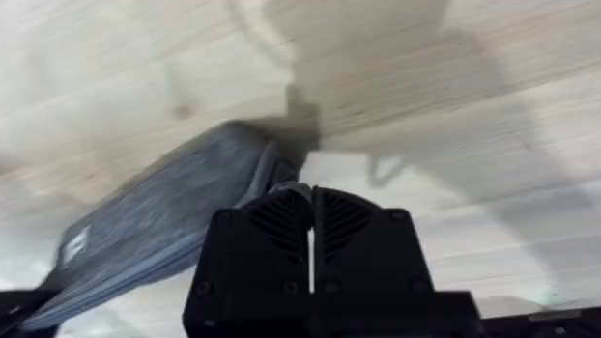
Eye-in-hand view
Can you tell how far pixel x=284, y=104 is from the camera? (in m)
Roughly 0.258 metres from the viewpoint.
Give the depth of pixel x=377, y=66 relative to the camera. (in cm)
Roughly 23.5 centimetres.
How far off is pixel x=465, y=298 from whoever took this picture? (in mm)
102 millimetres, roughly.
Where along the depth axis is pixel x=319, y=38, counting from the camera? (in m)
0.230 metres from the camera.
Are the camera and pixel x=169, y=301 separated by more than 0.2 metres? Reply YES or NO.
YES
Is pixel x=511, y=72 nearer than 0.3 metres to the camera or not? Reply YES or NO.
YES
